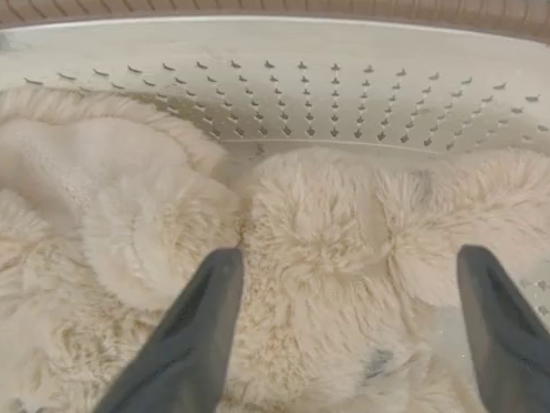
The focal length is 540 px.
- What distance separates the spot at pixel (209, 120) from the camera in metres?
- It's 0.25 metres away.
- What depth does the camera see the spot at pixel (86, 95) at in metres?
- I'd say 0.23 metres.
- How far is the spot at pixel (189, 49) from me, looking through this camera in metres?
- It's roughly 0.20 metres from the lens.
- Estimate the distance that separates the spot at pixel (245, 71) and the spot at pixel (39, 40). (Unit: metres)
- 0.07 metres
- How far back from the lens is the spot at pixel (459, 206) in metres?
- Approximately 0.20 metres.
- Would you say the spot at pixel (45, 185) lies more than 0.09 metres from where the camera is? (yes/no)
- yes
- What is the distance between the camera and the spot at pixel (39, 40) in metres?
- Maybe 0.19 metres.
